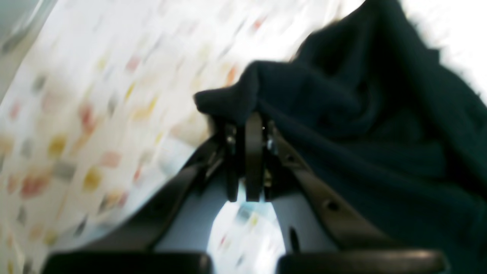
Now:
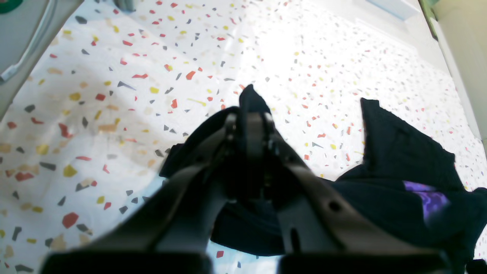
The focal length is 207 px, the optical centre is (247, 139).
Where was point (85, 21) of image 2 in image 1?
out of view
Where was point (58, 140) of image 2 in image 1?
[75, 137]
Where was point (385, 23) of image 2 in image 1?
out of view
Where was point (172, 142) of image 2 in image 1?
hidden
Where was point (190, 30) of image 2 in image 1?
out of view
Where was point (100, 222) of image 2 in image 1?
hidden
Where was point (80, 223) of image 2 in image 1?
hidden
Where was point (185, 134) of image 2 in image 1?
hidden
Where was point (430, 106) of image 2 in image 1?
out of view
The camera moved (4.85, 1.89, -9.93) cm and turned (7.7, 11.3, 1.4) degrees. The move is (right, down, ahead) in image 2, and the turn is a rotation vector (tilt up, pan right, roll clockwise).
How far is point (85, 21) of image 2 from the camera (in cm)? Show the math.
In image 1: out of view, so can't triangulate
Depth by eye ≈ 29.6 cm
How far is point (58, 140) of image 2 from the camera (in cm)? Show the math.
In image 1: (75, 137)
Lens distortion: small
Without the rotation = (75, 137) rotated by (-7.7, -11.3, -1.4) degrees = (-11, 174)
Parallax in x = -11 - 58 = -69 px
Pixels from centre = -11 - 247 = -258 px
Depth = (focal length · move right - pixels from centre · move ahead) / parallax = (207 · 4.85 - (-258) · (-9.93)) / (-69) = (1003.95 - 2561.94) / (-69) = -1557.99 / (-69) = 22.6 cm
